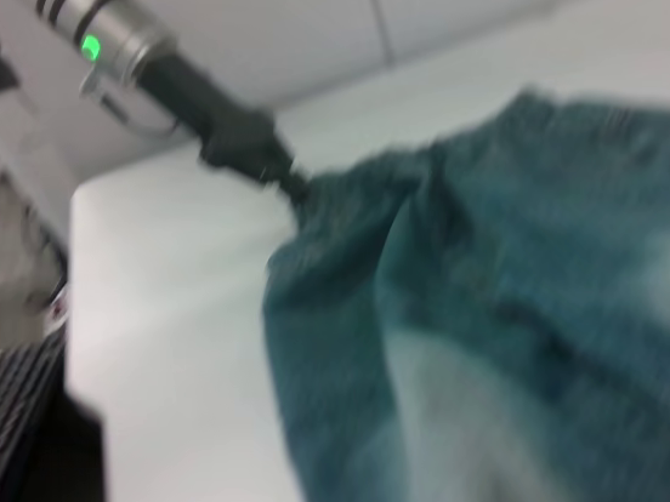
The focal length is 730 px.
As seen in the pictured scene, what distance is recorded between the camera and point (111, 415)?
1.519 feet

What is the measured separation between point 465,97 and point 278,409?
0.46 metres

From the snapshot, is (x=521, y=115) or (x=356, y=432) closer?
(x=356, y=432)

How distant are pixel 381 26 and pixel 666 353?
0.65 m

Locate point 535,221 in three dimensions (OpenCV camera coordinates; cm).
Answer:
(12.7, -1.9, 46.1)

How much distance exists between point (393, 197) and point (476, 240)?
0.307 ft

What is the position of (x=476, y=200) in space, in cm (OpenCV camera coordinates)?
(9.7, -3.5, 50.2)

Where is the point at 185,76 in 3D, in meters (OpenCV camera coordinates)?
(-0.116, -0.135, 0.578)

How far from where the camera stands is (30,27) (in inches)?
31.77

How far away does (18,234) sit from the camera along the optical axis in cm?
312.0

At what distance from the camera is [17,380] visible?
893 mm

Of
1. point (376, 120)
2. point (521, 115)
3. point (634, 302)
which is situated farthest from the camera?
point (376, 120)

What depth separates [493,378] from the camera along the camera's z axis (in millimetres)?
338

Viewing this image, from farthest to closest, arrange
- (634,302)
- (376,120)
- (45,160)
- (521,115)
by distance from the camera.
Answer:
(45,160)
(376,120)
(521,115)
(634,302)

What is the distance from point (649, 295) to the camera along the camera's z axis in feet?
1.17

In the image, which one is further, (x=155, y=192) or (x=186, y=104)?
(x=155, y=192)

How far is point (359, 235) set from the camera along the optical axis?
1.740ft

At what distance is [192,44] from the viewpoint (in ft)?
2.78

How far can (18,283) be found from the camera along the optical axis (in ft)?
8.87

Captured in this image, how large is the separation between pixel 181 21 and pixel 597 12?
47.3 centimetres

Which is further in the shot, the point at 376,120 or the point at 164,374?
the point at 376,120

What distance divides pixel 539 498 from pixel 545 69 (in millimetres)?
554

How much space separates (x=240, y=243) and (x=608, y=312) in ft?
1.10
